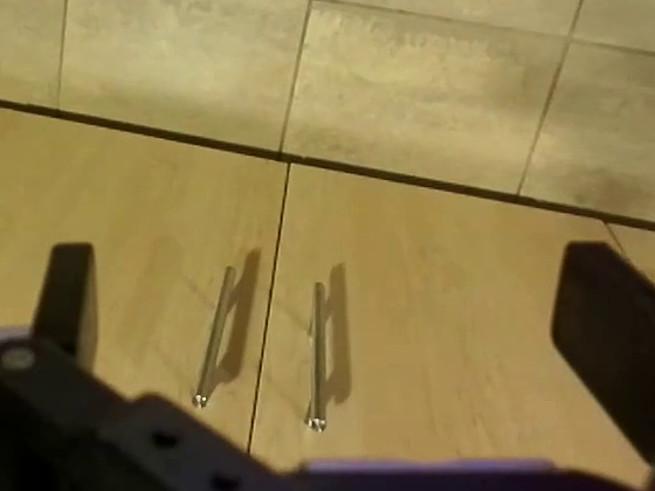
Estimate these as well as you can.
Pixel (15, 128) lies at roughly 110.5 cm from the camera.
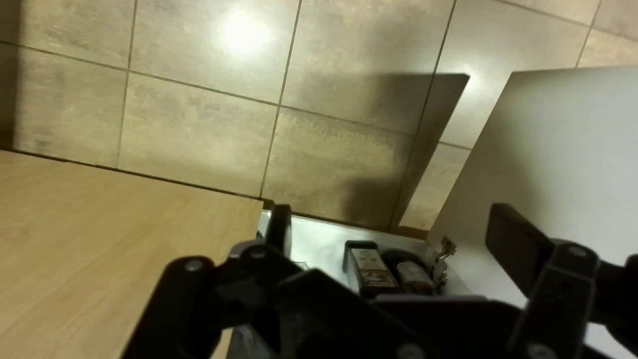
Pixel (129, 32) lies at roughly 81.6 cm from the camera.
